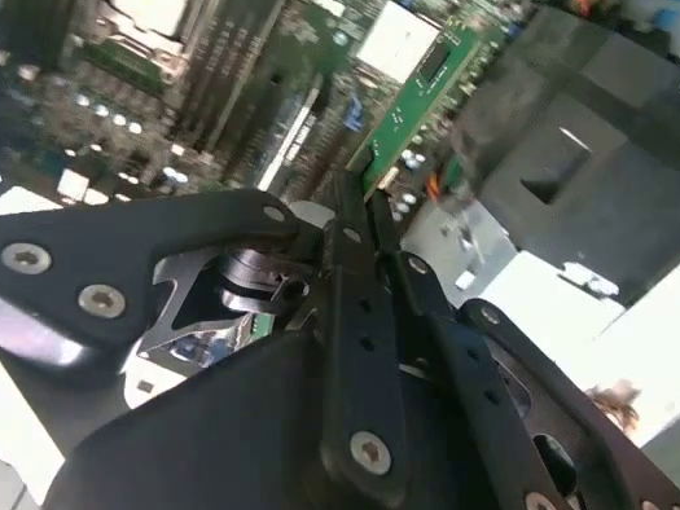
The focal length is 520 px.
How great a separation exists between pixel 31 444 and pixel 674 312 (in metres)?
0.508

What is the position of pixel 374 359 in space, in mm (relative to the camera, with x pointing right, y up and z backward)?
(6, -17, -83)

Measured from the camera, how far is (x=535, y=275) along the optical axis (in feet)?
0.845

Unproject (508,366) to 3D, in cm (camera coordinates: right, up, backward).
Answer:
(3.7, -2.4, -11.4)

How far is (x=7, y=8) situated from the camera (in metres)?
0.332

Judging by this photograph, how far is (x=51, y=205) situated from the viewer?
1.207 ft

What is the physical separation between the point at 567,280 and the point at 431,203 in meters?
0.142

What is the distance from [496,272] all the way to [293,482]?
217 millimetres

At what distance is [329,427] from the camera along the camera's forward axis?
0.220ft

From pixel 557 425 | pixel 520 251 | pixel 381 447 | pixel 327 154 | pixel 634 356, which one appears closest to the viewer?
pixel 381 447

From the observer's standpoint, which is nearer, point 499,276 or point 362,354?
point 362,354

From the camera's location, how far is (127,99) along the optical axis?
363mm

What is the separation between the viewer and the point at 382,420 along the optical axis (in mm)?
72

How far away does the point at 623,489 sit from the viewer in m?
0.088

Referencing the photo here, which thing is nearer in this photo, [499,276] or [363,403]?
[363,403]

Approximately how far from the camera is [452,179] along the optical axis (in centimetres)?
34.3

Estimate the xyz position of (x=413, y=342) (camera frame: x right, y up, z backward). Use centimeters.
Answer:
(1.5, -1.8, -10.8)

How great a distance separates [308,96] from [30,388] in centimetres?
25.4

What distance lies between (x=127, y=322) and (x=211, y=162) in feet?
1.088

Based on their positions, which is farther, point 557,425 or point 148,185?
point 148,185

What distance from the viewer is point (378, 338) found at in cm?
8.9

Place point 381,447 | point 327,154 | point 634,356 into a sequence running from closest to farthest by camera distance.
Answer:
point 381,447 < point 327,154 < point 634,356

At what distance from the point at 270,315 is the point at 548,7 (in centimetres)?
27.4
